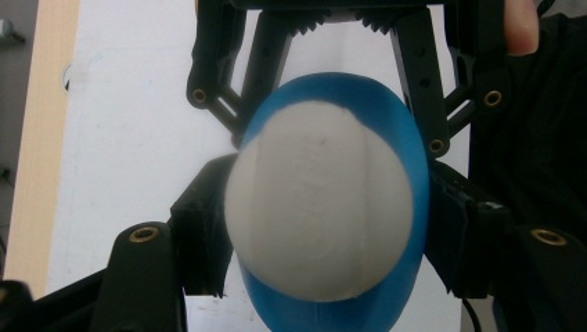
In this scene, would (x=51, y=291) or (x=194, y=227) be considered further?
(x=51, y=291)

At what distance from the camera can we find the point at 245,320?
1.129ft

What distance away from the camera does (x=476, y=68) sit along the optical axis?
0.300ft

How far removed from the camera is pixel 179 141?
1.225 ft

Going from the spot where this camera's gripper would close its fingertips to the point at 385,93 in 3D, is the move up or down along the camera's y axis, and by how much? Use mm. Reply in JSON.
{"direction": "up", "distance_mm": 25}

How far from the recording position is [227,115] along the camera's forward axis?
116 millimetres

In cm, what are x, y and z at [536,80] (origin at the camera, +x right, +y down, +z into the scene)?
(30.8, -10.8, 37.8)

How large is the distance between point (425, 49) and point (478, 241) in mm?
58

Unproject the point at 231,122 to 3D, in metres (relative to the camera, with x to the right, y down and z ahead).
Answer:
(-0.024, -0.017, 0.116)

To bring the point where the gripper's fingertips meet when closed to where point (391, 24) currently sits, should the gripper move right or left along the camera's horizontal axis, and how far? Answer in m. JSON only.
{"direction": "right", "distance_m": 0.020}

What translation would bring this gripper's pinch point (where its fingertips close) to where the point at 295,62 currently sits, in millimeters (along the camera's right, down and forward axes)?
(-8, -130, 242)

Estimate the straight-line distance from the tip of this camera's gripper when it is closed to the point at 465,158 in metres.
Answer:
0.27

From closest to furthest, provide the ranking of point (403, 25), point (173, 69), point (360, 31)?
point (403, 25) < point (360, 31) < point (173, 69)

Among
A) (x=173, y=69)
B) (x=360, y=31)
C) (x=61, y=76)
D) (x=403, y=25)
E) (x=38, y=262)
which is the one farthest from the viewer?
(x=61, y=76)

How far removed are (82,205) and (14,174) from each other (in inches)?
45.43

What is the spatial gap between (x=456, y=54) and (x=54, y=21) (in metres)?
0.56

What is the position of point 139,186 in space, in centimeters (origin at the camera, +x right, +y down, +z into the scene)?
(-19.6, 2.5, 37.9)

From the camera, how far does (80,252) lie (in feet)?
1.27

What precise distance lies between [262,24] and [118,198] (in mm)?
369

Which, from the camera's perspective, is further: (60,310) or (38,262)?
(38,262)

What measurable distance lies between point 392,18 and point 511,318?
0.08 metres

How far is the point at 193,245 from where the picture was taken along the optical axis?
0.237 feet

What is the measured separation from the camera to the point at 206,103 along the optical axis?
0.11 metres

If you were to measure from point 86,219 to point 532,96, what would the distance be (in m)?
0.60

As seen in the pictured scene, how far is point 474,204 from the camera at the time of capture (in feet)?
0.23

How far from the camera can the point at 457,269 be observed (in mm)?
72

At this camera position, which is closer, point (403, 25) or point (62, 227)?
point (403, 25)
